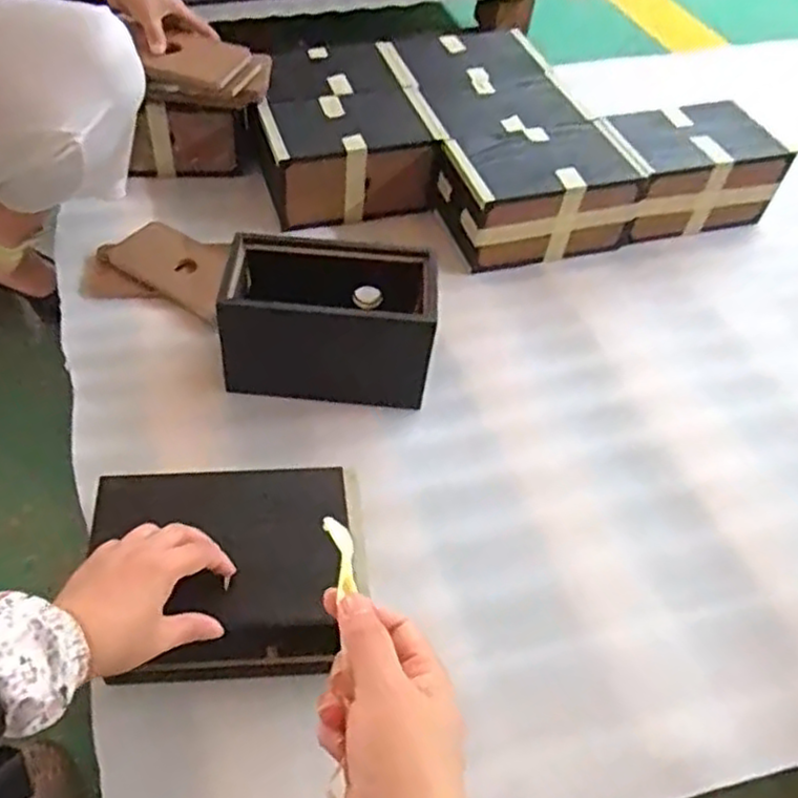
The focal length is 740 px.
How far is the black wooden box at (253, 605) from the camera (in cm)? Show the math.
Edges: (91, 524), (348, 524)
Real size ~ 21.1 cm
Size in the image = 348 - 91 = 257 px
Distance = focal length * real size / size in the image = 740 * 21.1 / 257 = 60.8 cm
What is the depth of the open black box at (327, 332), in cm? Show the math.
Edges: (216, 321), (437, 321)
Real size ~ 23.6 cm
Size in the image = 437 - 216 = 221 px
Distance = focal length * real size / size in the image = 740 * 23.6 / 221 = 79.0 cm
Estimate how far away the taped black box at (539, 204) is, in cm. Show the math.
Edges: (435, 207), (647, 179)
Real size ~ 27.8 cm
Size in the image = sqrt((647 - 435)**2 + (207 - 179)**2) = 214 px
Distance = focal length * real size / size in the image = 740 * 27.8 / 214 = 96.1 cm
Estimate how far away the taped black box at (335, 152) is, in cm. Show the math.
Edges: (260, 157), (434, 157)
Real size ~ 23.7 cm
Size in the image = 434 - 260 = 174 px
Distance = focal length * real size / size in the image = 740 * 23.7 / 174 = 100.8 cm
